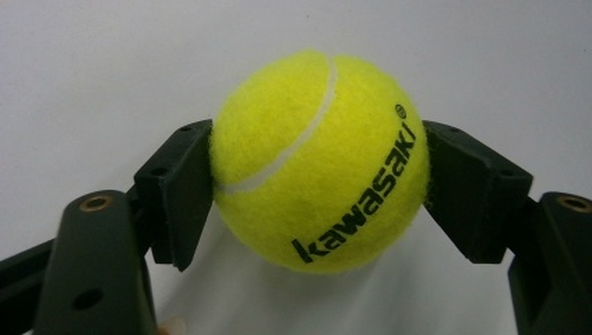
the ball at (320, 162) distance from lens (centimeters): 6
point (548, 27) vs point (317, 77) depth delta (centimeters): 13
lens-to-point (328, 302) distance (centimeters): 11
